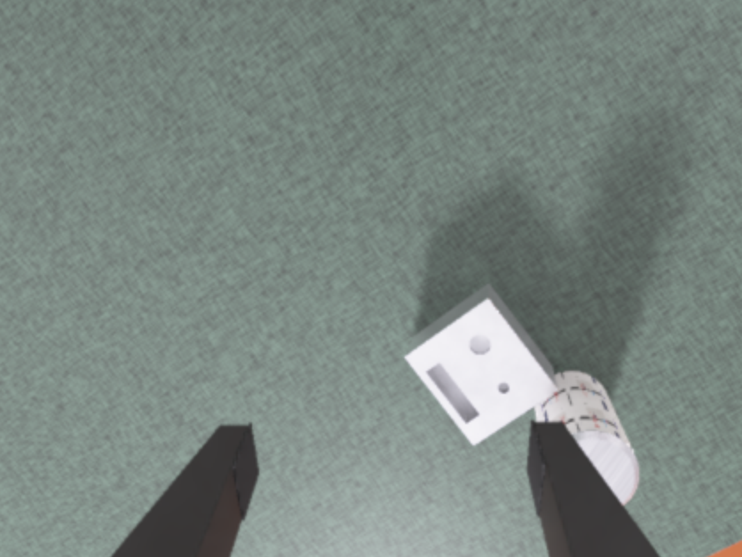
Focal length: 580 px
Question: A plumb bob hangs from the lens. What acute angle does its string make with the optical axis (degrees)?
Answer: 18

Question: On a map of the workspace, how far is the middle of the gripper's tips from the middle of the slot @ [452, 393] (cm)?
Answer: 13

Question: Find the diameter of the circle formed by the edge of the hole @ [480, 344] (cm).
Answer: 2

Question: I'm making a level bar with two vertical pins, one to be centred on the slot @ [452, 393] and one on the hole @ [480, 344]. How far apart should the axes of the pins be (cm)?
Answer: 5

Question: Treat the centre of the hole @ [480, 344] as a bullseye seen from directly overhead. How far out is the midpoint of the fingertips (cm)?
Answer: 9

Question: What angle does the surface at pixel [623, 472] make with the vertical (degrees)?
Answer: 89

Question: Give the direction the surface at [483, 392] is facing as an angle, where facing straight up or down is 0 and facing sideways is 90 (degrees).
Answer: 0

